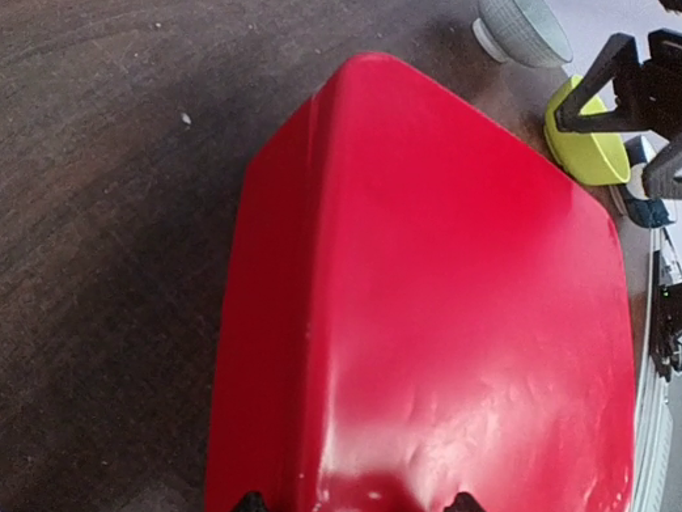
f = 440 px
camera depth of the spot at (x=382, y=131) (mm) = 122
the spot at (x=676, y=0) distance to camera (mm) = 154
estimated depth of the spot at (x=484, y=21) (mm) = 333
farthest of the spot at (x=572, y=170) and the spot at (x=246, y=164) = spot at (x=572, y=170)
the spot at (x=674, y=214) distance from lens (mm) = 425
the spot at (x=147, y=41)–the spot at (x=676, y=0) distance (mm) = 255
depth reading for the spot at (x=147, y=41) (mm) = 166
